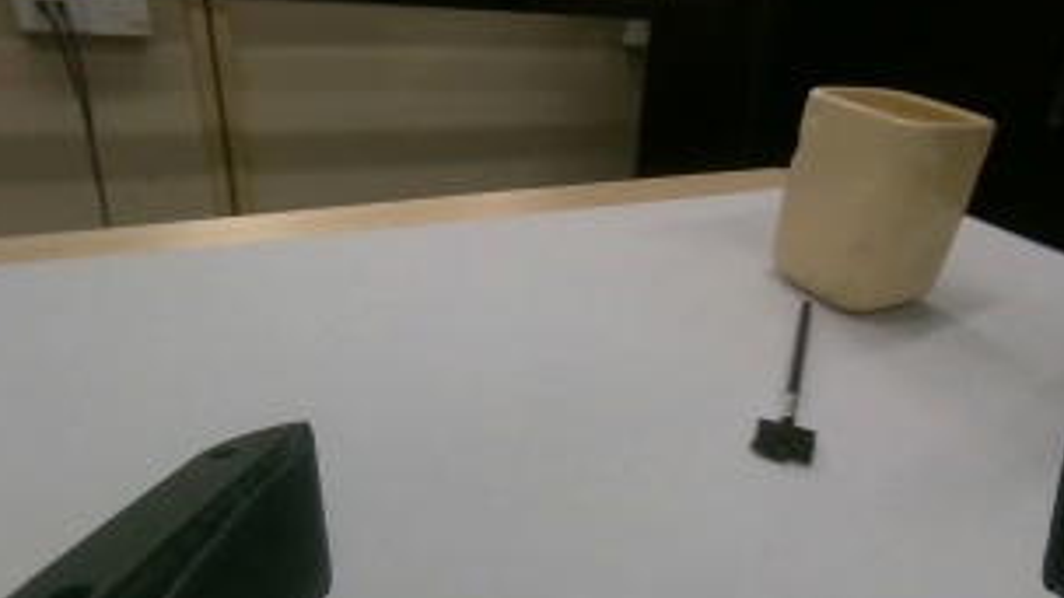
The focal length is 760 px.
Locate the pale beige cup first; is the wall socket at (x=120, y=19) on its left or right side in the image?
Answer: left
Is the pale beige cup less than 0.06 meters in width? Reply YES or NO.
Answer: NO.
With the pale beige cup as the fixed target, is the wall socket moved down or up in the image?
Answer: down
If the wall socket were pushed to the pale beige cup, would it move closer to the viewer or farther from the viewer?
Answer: closer
